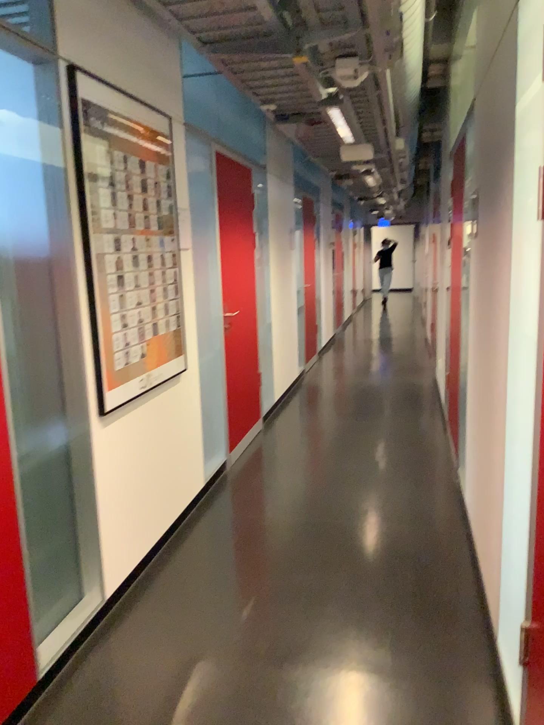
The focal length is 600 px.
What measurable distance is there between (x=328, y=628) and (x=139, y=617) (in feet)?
2.53

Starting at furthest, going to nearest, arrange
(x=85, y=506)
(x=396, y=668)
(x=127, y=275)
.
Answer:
1. (x=127, y=275)
2. (x=85, y=506)
3. (x=396, y=668)

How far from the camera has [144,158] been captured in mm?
2691

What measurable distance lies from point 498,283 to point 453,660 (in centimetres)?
134

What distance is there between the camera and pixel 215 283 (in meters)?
3.84

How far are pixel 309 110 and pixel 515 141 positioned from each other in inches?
89.1

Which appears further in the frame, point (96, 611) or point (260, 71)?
point (260, 71)

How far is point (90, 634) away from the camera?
2.32m

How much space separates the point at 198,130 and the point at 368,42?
121 cm

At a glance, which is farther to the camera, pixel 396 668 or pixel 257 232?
pixel 257 232

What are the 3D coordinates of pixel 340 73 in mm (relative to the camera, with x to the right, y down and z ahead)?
(350, -1420, 3033)

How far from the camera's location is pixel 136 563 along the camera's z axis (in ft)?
9.10

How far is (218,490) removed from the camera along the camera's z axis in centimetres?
373

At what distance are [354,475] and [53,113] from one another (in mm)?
2747

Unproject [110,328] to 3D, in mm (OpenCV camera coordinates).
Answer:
(-644, -105, 2412)

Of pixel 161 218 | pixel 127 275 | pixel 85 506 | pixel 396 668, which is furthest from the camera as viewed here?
pixel 161 218

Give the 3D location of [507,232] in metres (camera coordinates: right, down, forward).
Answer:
(0.79, -0.41, 2.02)

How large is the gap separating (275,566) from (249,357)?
7.09ft

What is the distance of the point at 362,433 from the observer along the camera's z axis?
4781 millimetres

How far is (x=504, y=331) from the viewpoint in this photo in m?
2.07

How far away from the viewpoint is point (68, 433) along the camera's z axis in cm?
230

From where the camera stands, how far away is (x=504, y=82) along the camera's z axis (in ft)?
5.94
